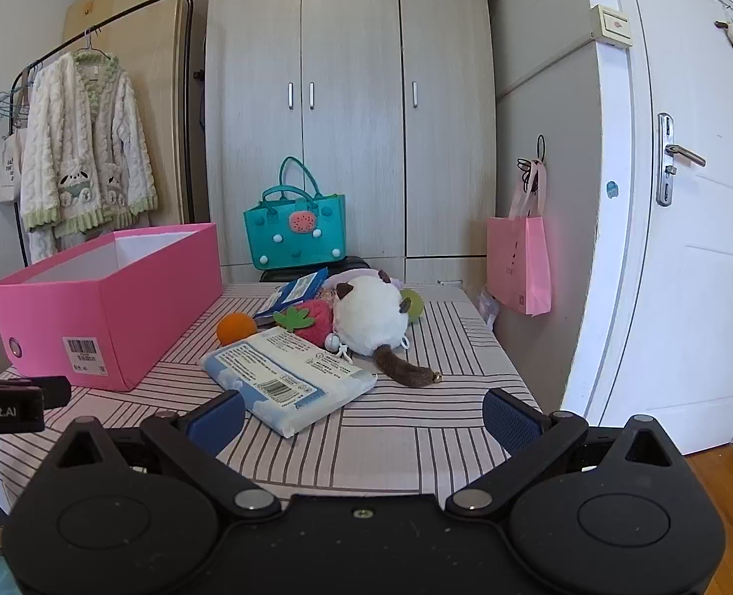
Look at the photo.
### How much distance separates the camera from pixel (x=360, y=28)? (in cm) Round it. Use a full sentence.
The estimated depth of pixel (x=360, y=28) from the camera is 105 centimeters.

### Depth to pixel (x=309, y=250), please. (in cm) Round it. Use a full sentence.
Looking through the camera, pixel (x=309, y=250) is about 113 centimeters away.

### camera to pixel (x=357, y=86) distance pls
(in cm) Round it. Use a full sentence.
The camera sees pixel (x=357, y=86) at a depth of 113 centimeters.

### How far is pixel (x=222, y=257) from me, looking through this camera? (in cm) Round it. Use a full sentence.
The depth of pixel (x=222, y=257) is 128 centimeters.

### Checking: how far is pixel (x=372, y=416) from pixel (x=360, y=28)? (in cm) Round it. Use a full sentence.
Measured point to point, pixel (x=372, y=416) and pixel (x=360, y=28) are 130 centimeters apart.

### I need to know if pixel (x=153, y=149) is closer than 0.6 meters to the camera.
Nope

